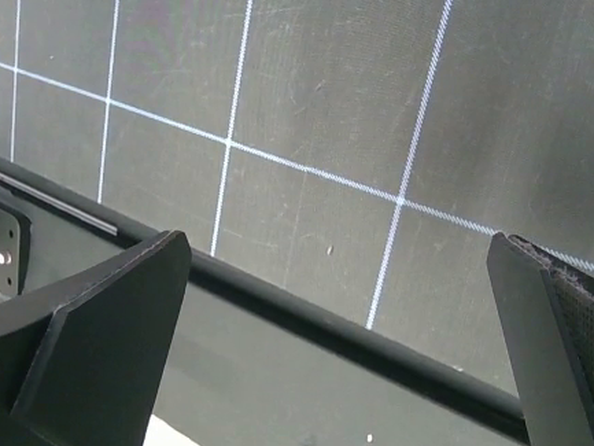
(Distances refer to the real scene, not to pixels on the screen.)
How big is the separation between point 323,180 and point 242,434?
171mm

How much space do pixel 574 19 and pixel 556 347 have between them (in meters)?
0.150

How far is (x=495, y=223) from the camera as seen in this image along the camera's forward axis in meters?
0.231

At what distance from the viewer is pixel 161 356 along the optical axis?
0.136 metres

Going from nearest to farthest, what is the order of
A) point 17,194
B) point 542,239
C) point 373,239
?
point 542,239
point 373,239
point 17,194

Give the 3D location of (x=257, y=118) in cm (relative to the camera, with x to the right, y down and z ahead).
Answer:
(-2.1, -5.7, 29.3)

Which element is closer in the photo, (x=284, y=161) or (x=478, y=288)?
(x=478, y=288)

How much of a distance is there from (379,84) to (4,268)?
13.54 inches

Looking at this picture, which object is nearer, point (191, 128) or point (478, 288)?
point (478, 288)

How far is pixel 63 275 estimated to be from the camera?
41.7 cm

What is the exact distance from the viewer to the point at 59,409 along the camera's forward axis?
91 mm

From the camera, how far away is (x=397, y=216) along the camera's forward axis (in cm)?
25.8

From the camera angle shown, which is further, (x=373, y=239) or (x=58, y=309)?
(x=373, y=239)

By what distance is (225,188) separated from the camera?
0.315 metres

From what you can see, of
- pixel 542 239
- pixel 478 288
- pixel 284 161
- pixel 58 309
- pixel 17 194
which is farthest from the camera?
pixel 17 194

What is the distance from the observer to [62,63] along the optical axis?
1.235ft

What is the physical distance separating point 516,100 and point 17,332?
20.0cm

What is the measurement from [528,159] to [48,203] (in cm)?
34.8

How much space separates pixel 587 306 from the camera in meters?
0.092

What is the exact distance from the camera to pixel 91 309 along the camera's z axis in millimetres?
99

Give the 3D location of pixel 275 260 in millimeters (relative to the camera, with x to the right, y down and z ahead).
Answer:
(-12, 20, 305)

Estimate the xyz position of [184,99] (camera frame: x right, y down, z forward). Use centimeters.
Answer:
(-6.6, -7.3, 32.0)

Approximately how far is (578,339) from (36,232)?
0.415 metres
